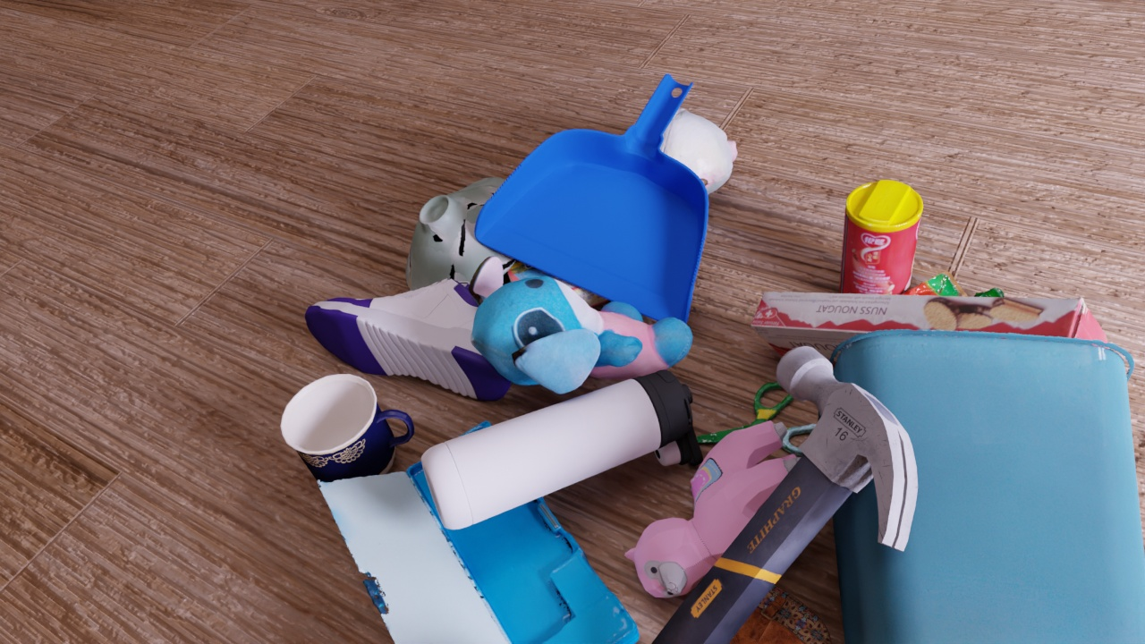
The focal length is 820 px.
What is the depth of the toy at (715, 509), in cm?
65.6
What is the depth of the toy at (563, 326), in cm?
75.9
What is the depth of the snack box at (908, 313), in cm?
67.3
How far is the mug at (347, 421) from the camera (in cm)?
75.3
